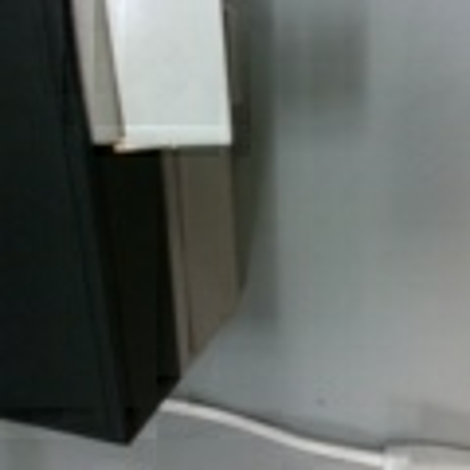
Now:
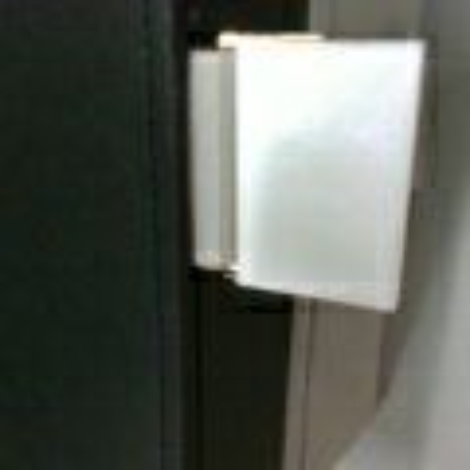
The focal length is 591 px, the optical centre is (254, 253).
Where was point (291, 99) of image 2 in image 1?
[145, 12]
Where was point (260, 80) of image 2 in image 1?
[123, 0]
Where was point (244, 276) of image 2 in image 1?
[131, 140]
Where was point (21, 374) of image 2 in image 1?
out of view
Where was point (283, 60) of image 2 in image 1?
out of view
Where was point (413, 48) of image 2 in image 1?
out of view
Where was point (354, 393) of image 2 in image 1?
[220, 276]
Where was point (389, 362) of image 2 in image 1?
[243, 256]
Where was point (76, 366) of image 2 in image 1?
[5, 247]
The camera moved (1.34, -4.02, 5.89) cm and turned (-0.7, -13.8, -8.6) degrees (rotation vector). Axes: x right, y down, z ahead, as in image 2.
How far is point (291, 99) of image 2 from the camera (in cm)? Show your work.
In image 1: (145, 12)
Lens distortion: small
With the camera's turn undone = (145, 12) rotated by (0.7, 13.8, 8.6) degrees = (325, 3)
Shift in y = 3 - 99 = -96 px
Pixels from centre = 3 - 253 = -250 px
Depth = (focal length * move down - pixels from centre * move ahead) / shift = (591 * (-4.02) - (-250) * 5.89) / (-96) = (-2375.82 - (-1472.5)) / (-96) = -903.32 / (-96) = 9.4 cm
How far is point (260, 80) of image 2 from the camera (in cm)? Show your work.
In image 1: (123, 0)
Lens distortion: small
With the camera's turn undone = (123, 0) rotated by (0.7, 13.8, 8.6) degrees = (306, -10)
Shift in y = -10 - 80 = -90 px
Pixels from centre = -10 - 253 = -263 px
Depth = (focal length * move down - pixels from centre * move ahead) / shift = (591 * (-4.02) - (-263) * 5.89) / (-90) = (-2375.82 - (-1549.07)) / (-90) = -826.75 / (-90) = 9.2 cm
